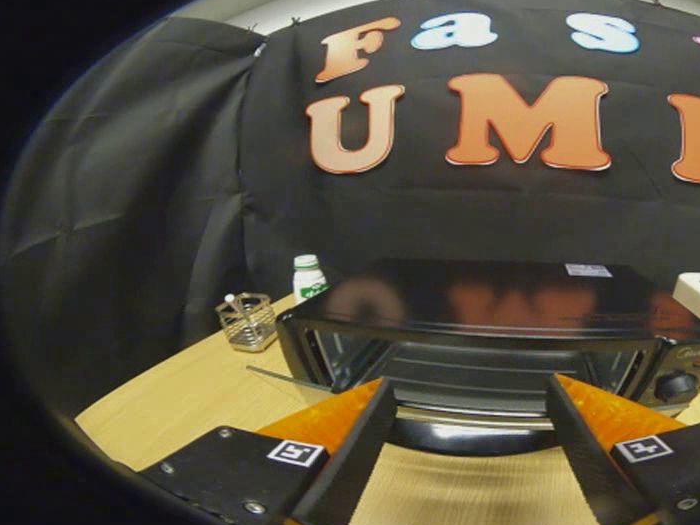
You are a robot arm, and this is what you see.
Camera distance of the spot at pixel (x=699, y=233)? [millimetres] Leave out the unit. 394
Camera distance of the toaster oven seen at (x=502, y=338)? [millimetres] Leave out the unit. 197
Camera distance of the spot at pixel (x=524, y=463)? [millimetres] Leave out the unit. 224
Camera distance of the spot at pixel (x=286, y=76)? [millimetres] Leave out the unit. 841
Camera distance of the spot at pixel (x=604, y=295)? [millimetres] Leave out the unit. 239
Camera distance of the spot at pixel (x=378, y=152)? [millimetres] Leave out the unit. 761
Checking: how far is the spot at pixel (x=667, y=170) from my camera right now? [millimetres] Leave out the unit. 405
